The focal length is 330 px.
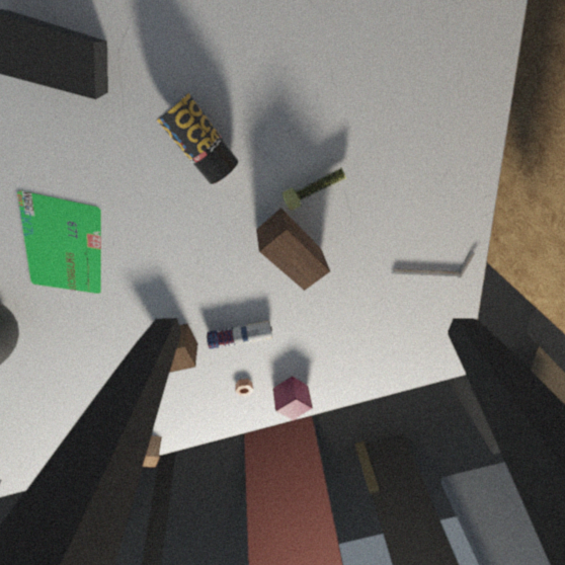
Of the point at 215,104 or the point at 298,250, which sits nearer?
the point at 215,104

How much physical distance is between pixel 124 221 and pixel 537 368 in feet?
7.508

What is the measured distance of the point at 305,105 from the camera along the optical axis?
223 mm

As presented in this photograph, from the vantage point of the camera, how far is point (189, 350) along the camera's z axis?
0.318 metres

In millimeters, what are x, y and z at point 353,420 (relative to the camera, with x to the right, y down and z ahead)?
(439, 853, 2033)

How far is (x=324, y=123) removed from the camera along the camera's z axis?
0.231 m

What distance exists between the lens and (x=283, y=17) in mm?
193

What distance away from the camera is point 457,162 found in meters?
0.261

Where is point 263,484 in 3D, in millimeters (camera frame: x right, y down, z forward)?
(-92, 981, 1601)

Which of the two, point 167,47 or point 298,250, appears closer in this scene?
point 167,47

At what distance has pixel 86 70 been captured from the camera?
0.580 feet

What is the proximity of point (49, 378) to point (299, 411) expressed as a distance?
0.278m

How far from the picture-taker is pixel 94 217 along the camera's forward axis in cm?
25.1

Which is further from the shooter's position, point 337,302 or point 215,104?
point 337,302

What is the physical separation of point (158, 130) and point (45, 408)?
0.355 metres

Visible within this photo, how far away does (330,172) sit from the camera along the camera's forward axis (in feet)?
0.806

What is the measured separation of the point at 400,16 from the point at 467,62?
0.057 meters
